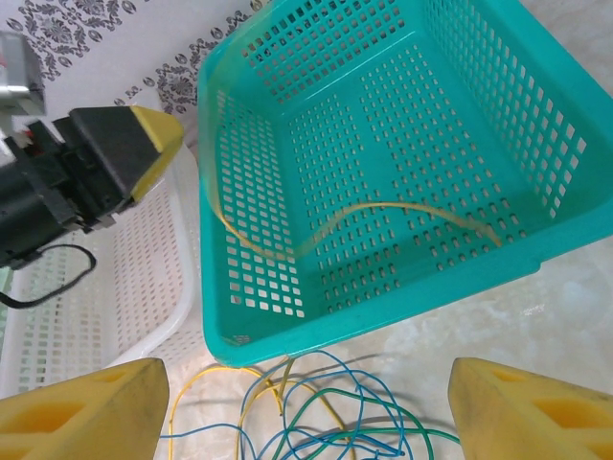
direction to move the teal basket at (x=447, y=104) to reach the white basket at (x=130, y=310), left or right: left
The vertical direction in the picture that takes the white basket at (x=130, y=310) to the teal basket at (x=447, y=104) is up.
